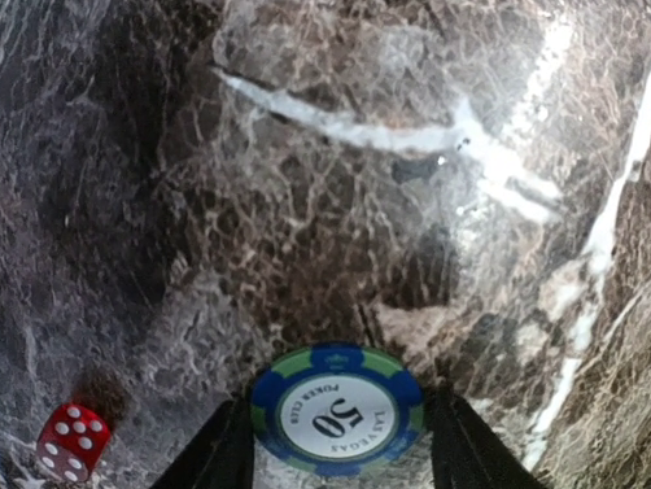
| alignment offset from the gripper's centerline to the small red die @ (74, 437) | Left 66 mm, down 5 mm |
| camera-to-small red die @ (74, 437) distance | 85 mm |
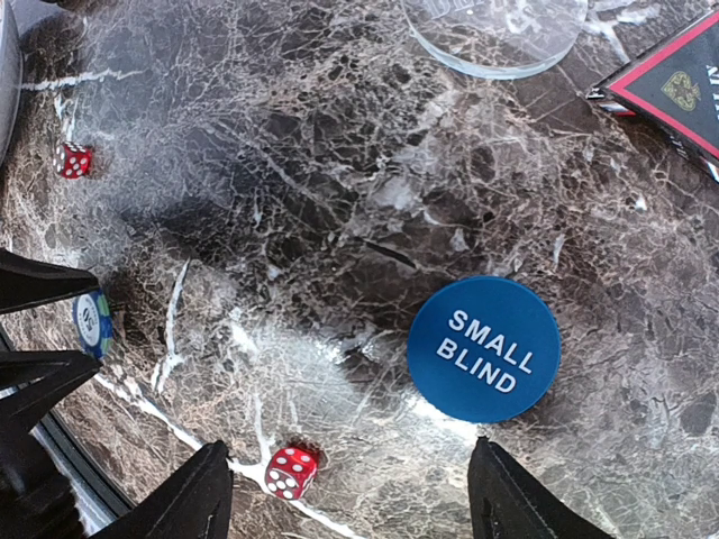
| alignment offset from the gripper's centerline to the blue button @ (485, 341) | Right 41 mm, up 20 mm |
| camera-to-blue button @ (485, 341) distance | 110 mm |
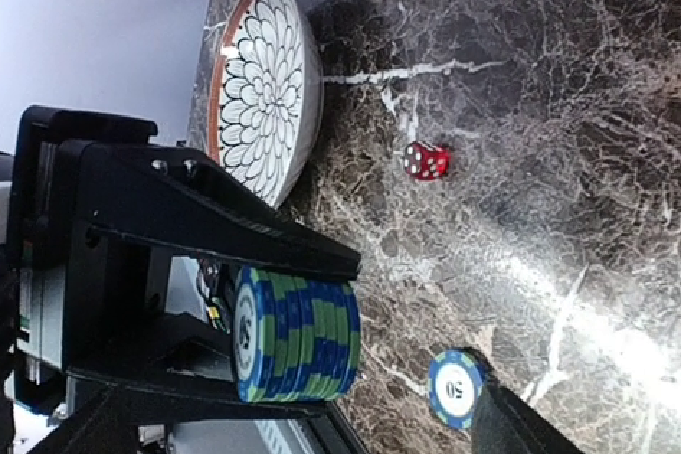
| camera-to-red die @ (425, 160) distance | 233 mm |
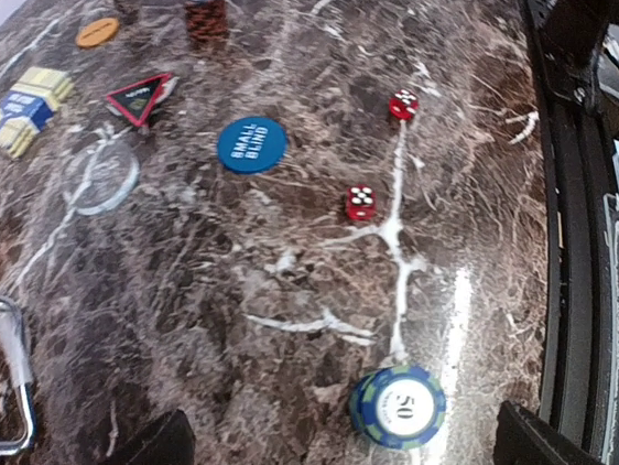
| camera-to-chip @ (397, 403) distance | 158 mm |
